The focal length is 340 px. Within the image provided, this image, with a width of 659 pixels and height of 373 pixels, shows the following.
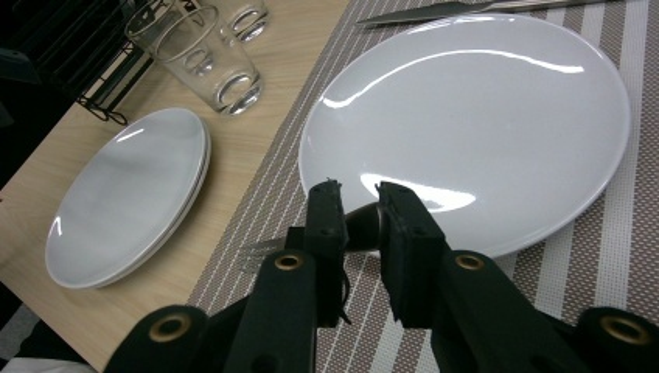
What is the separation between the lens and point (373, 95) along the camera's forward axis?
0.275m

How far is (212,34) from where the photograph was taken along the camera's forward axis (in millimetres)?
293

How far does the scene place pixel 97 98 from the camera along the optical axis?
477 millimetres

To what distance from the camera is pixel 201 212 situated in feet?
0.992

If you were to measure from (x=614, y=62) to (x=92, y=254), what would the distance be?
44.7cm

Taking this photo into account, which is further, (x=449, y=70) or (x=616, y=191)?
(x=449, y=70)

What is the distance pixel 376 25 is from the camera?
1.097 feet

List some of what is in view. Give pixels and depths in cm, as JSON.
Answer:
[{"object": "white plate", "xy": [474, 117], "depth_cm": 22.7}]

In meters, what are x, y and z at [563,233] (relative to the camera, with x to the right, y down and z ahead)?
(0.123, 0.025, 0.175)

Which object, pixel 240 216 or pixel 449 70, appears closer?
pixel 449 70

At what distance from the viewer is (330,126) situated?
0.894 feet

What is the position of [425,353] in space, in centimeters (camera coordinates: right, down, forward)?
(5.0, 8.7, 17.4)

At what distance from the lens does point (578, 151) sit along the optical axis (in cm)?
18.1

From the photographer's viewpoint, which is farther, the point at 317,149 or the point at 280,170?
the point at 280,170

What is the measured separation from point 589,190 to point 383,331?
128 mm

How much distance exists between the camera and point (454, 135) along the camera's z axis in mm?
226

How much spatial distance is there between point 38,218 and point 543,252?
1.796 feet
